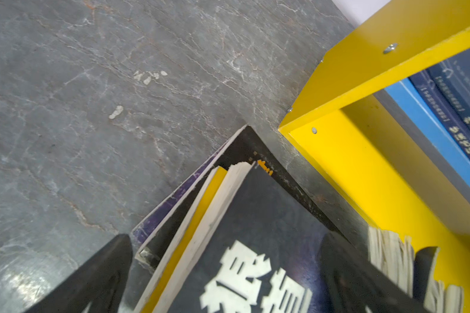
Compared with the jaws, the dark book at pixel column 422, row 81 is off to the right.
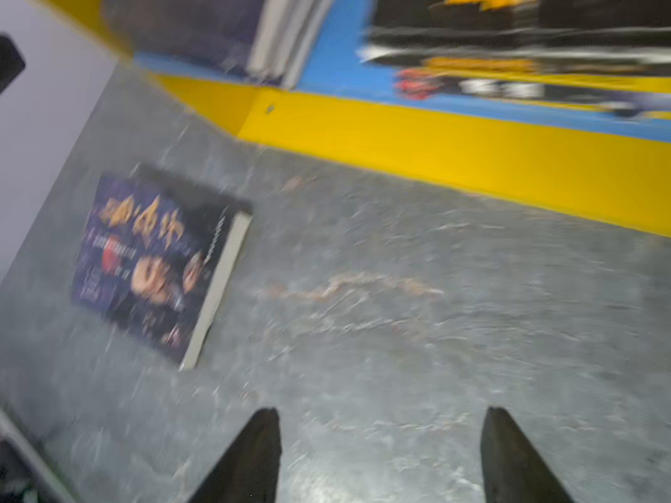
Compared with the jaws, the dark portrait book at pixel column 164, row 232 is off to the left.
